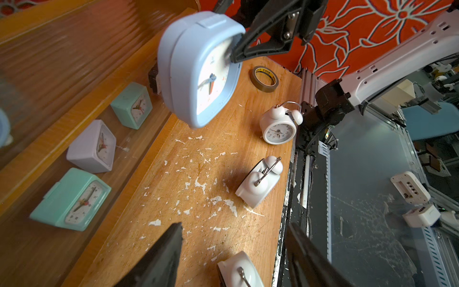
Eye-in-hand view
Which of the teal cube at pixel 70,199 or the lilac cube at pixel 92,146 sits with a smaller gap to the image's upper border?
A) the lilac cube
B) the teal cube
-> A)
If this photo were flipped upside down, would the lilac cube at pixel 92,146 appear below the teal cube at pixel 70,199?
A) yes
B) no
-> A)
